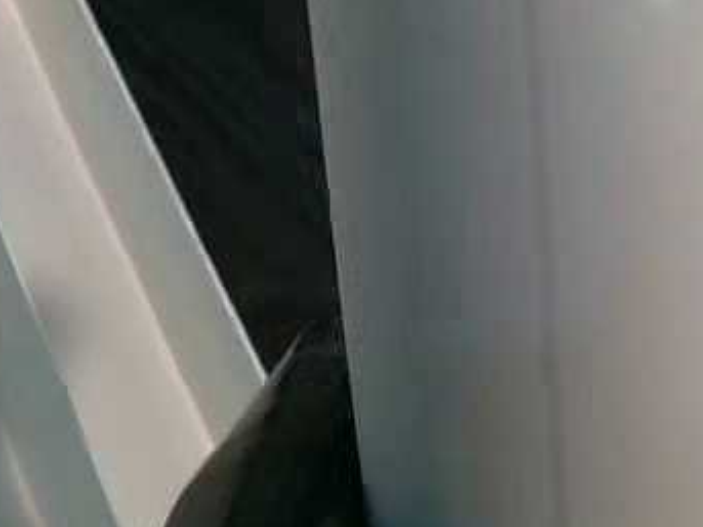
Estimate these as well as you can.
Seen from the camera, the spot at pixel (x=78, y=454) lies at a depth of 21 cm.
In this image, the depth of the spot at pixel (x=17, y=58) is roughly 27 cm.
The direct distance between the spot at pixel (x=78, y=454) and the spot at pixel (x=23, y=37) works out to 14 cm.
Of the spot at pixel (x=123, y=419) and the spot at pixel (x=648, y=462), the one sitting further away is the spot at pixel (x=123, y=419).
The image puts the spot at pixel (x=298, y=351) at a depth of 8 cm.
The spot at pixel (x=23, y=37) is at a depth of 28 cm.
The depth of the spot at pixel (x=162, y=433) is 23 cm.
